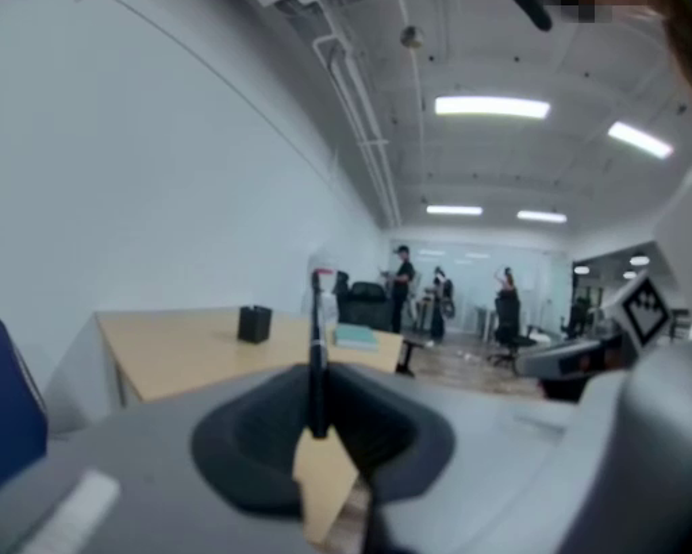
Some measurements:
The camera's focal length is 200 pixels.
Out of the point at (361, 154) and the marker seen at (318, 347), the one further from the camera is the point at (361, 154).
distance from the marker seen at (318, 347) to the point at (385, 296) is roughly 1.67 m
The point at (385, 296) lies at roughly 1.75 m from the camera.
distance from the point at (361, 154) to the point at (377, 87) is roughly 1.53 m
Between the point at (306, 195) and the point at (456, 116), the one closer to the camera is the point at (306, 195).
